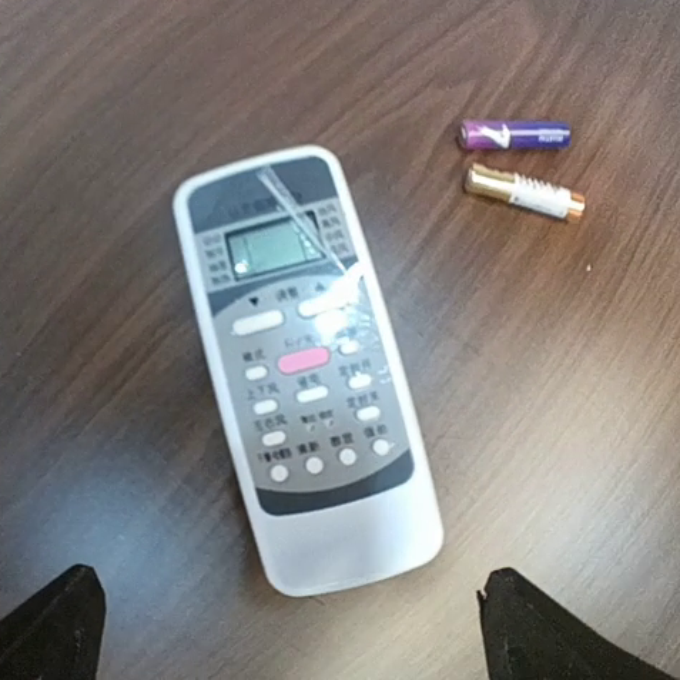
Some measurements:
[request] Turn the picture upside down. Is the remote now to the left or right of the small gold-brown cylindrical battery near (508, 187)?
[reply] Right
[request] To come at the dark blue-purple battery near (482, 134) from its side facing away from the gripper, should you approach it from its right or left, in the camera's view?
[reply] Right
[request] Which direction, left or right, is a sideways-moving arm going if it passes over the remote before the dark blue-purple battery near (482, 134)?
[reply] Right
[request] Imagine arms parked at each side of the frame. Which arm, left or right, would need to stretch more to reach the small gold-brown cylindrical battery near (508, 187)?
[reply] Left
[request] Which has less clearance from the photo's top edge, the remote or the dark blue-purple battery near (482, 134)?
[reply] The dark blue-purple battery
